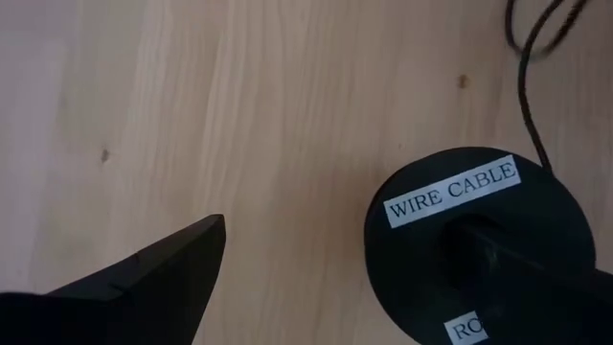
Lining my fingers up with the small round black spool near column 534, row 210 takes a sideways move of 5.9 cm to the right.
